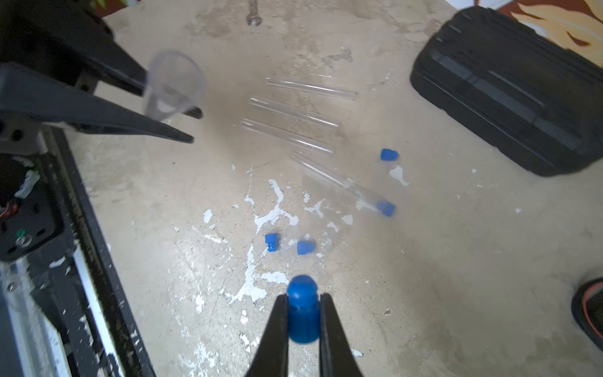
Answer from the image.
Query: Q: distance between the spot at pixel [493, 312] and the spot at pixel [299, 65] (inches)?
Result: 16.8 inches
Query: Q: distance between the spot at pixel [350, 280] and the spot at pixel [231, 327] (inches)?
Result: 6.0 inches
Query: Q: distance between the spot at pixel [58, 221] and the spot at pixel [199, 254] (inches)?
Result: 8.0 inches
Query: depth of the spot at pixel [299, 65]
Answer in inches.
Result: 14.6 inches
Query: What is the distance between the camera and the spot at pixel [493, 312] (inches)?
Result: 9.9 inches
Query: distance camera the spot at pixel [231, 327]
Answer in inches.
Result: 9.8 inches
